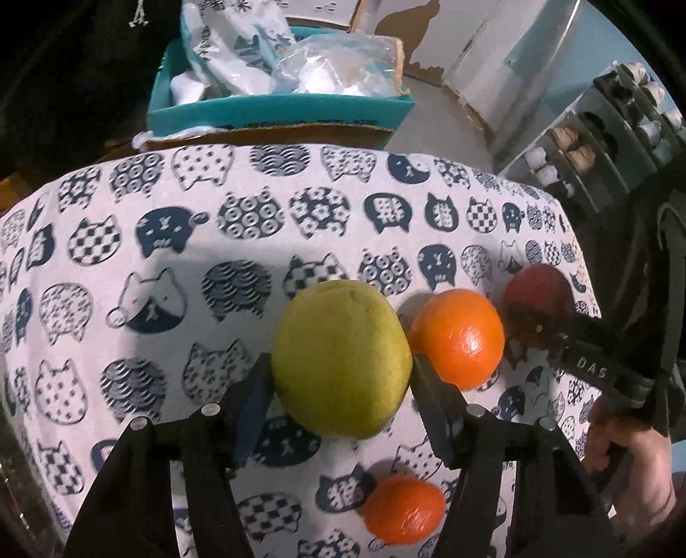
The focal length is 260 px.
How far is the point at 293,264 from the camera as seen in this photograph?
0.157 metres

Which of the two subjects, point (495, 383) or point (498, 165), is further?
point (498, 165)

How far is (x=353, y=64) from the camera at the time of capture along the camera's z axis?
267 millimetres

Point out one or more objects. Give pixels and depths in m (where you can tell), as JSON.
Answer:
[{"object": "teal cardboard box", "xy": [275, 112], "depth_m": 0.245}, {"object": "green pear", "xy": [341, 359], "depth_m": 0.087}, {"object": "shelf rack", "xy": [600, 129]}, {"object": "cat-print tablecloth", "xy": [172, 258], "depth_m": 0.129}, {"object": "smaller orange", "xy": [403, 509], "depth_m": 0.096}, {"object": "apple", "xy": [538, 288], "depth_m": 0.162}]

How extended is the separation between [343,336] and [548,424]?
3.16 inches

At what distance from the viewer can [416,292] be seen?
18.4 cm

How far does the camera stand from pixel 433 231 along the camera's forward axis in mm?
197

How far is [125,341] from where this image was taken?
10.4 centimetres

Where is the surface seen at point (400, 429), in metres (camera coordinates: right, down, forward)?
(0.038, 0.090, 0.149)

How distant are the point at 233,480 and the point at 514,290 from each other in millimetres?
236

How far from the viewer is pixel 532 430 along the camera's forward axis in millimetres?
60

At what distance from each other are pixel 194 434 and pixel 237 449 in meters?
0.013

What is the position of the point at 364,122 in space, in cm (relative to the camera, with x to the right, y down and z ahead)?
(3.2, -23.1, 31.1)

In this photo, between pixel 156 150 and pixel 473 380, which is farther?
pixel 156 150

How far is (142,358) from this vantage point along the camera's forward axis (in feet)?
0.350

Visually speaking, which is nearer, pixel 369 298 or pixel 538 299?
pixel 369 298

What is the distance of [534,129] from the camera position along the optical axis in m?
0.830

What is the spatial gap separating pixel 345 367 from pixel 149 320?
11.0 cm
